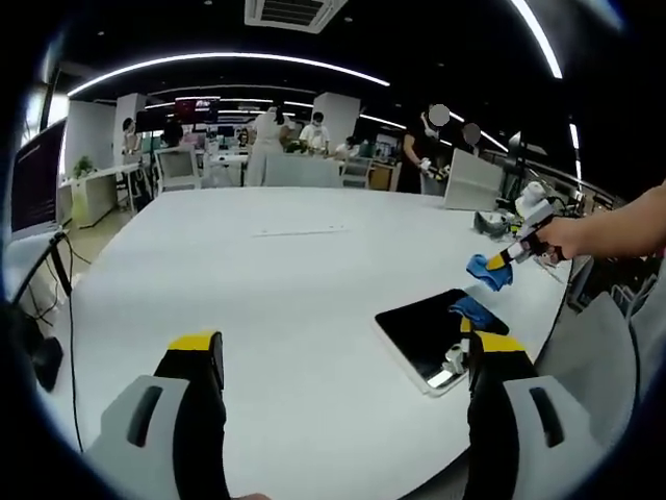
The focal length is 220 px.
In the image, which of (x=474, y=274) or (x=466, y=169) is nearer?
(x=474, y=274)

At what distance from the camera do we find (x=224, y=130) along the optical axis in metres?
3.266

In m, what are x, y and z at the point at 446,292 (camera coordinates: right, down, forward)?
(0.234, 0.102, 0.444)

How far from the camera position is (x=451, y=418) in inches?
7.05

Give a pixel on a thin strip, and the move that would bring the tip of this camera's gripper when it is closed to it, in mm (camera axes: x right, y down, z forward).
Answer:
(302,229), offset (-121, -103, 564)

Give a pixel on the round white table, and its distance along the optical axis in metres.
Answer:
[271, 281], 0.411 metres

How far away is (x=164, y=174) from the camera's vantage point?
147.2 cm

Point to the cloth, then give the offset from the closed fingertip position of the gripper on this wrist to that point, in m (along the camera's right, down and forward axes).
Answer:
(485,273), offset (0.295, 0.005, 0.254)

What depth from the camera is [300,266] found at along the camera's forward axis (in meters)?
0.482

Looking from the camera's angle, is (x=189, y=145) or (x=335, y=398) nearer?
(x=335, y=398)

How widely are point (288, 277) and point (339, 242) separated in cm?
24.0

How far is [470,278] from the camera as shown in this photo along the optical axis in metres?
0.519

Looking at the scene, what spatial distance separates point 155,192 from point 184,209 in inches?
76.30

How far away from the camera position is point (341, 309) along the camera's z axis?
0.364 meters

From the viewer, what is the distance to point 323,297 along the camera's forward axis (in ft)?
1.278

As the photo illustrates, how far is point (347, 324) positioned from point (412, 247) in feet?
1.370

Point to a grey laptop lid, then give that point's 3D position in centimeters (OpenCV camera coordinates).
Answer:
(470, 179), at (88.6, -45.6, 127.6)

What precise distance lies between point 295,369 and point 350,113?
17.550 ft

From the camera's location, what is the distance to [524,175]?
1764 mm

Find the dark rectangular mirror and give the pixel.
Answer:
(425, 333)

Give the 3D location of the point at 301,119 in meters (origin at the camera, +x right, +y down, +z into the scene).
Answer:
(-0.954, -3.003, 4.546)

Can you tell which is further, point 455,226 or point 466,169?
point 466,169
